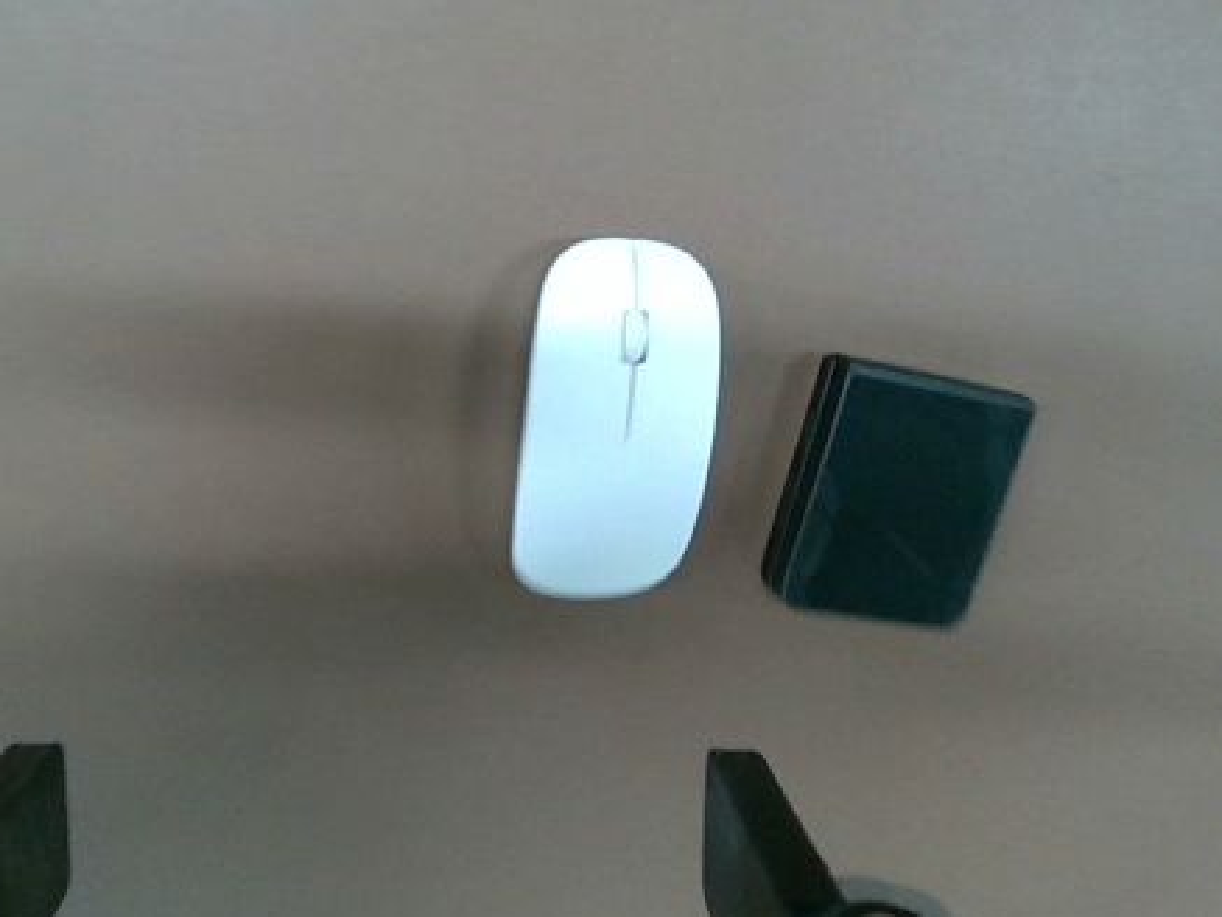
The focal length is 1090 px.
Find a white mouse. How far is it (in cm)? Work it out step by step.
Location: (624, 364)
Endpoints: (602, 595), (637, 242)
Span in the image = sqrt((637 - 602)**2 + (595 - 242)**2) = 355 px
True span ~ 11.3 cm
Distance from the camera = focal length * true span / span in the image = 1090 * 11.3 / 355 = 34.7 cm
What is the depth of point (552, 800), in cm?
37.3
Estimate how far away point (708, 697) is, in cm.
37.5
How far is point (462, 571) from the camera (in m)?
0.346
